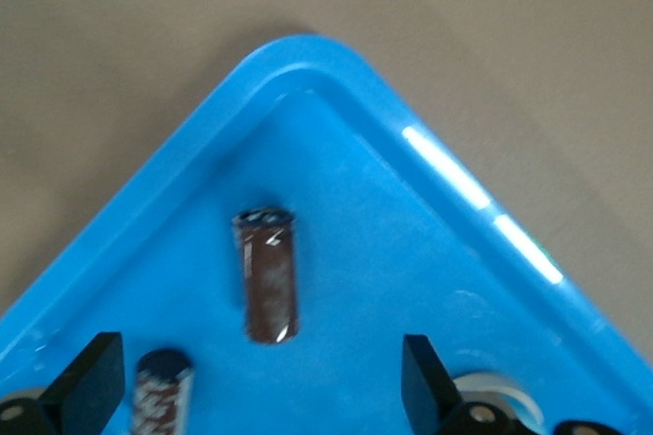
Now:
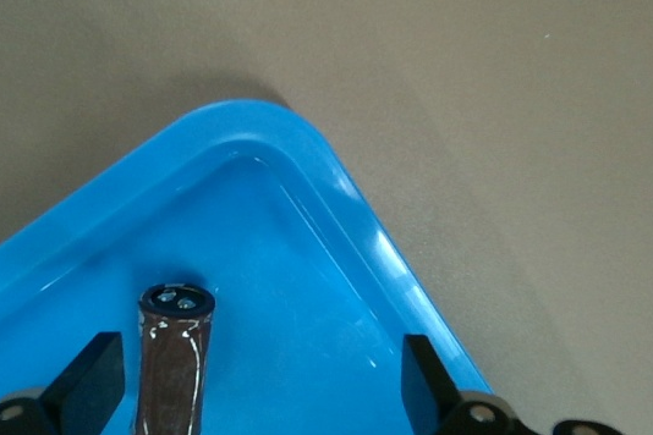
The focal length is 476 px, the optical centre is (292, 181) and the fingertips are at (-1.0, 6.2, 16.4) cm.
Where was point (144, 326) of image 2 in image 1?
[240, 239]
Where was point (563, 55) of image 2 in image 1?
out of view
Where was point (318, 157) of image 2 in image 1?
[361, 74]
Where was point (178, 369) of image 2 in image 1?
[274, 270]
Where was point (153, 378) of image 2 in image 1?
[255, 279]
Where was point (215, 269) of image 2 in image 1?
[291, 189]
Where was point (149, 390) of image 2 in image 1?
[254, 290]
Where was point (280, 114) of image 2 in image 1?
[322, 42]
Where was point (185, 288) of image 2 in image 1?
[267, 210]
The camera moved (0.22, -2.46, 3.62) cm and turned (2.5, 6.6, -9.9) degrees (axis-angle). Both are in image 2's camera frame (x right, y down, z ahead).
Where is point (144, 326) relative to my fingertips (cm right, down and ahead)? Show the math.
In image 1: (240, 239)
Lens distortion: small
Without the rotation = (240, 239) rotated by (-2.5, -6.6, 9.9) degrees = (172, 247)
Parallax in y = 247 - 326 = -79 px
Pixels from centre = 247 - 181 = 66 px
Depth = (focal length × move down - pixels from centre × move ahead) / parallax = (476 × (-2.46) - 66 × 3.62) / (-79) = (-1170.96 - 238.92) / (-79) = -1409.88 / (-79) = 17.8 cm
Right of the camera = (x - centre x) × depth / focal length = (144 - 292) × 17.8 / 476 = -5.5 cm
Down from the camera = (y - centre y) × depth / focal length = (326 - 181) × 17.8 / 476 = 5.4 cm
From the fingertips = (right, down, depth) - fingertips = (-5.5, 5.4, 17.8) - (-1.0, 6.2, 16.4) = (-4.5, -0.8, 1.4) cm
Between the fingers? maybe
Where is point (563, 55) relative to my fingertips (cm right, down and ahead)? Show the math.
In image 1: out of view, so can't triangulate
Depth ≈ 19.4 cm
Right of the camera ≈ 11.2 cm
Down from the camera ≈ -5.2 cm
From the fingertips = (right, down, depth) - fingertips = (11.2, -5.2, 19.4) - (-1.0, 6.2, 16.4) = (12.2, -11.4, 3.0) cm
Between the fingers? no
